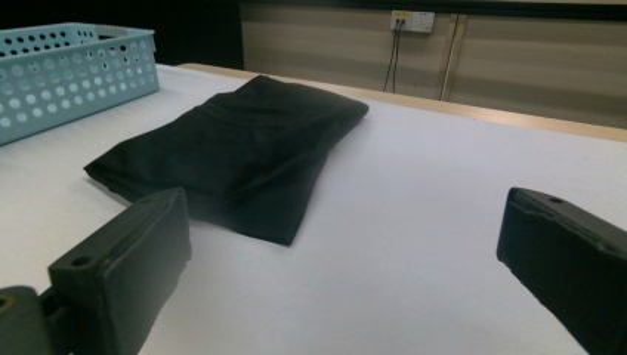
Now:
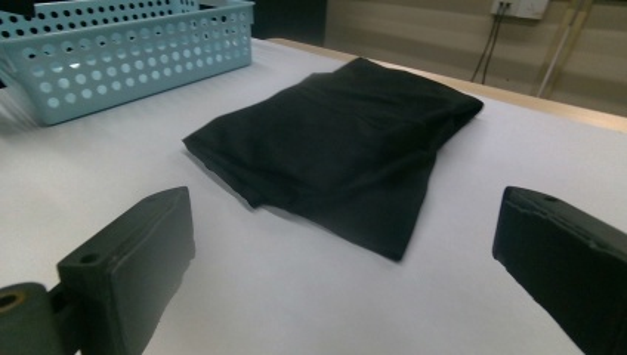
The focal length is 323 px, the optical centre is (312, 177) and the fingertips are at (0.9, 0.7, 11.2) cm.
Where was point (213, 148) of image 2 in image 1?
[115, 172]
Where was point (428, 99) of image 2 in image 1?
[317, 106]
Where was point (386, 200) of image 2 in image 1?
[278, 196]
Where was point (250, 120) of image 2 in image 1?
[153, 142]
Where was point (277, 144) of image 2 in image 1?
[178, 160]
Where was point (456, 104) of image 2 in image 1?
[341, 108]
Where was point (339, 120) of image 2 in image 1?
[238, 132]
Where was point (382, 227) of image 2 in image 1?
[274, 219]
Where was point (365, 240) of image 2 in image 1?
[259, 232]
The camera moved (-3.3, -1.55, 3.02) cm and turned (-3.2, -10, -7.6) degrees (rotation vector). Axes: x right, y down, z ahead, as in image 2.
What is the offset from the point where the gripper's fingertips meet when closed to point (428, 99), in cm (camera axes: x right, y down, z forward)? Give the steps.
Match in image 1: (317, 106)
Lens distortion: small
Corrected for the turn = (317, 106) rotated by (3.2, 10, 7.6) degrees = (385, 90)
Parallax in x = 385 − 428 = -43 px
Pixels from centre = 385 − 312 = 73 px
Depth = (focal length × move right − pixels from centre × move ahead) / parallax = (323 × (-3.3) − 73 × 3.02) / (-43) = (-1065.9 − 220.46) / (-43) = -1286.36 / (-43) = 29.9 cm
Right of the camera = (x − centre x) × depth / focal length = (428 − 312) × 29.9 / 323 = 10.7 cm
Down from the camera = (y − centre y) × depth / focal length = (99 − 177) × 29.9 / 323 = -7.2 cm
From the fingertips = (right, down, depth) − fingertips = (10.7, -7.2, 29.9) − (0.9, 0.7, 11.2) = (9.8, -7.9, 18.7) cm
Between the fingers? no
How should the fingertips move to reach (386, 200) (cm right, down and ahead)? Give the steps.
Match in image 1: (278, 196)
Lens distortion: small
Corrected for the turn = (278, 196) rotated by (3.2, 10, 7.6) degrees = (333, 177)
Parallax in x = 333 − 386 = -53 px
Pixels from centre = 333 − 312 = 21 px
Depth = (focal length × move right − pixels from centre × move ahead) / parallax = (323 × (-3.3) − 21 × 3.02) / (-53) = (-1065.9 − 63.42) / (-53) = -1129.32 / (-53) = 21.3 cm
Right of the camera = (x − centre x) × depth / focal length = (386 − 312) × 21.3 / 323 = 4.9 cm
Down from the camera = (y − centre y) × depth / focal length = (200 − 177) × 21.3 / 323 = 1.5 cm
From the fingertips = (right, down, depth) − fingertips = (4.9, 1.5, 21.3) − (0.9, 0.7, 11.2) = (4.0, 0.8, 10.1) cm
Between the fingers? no
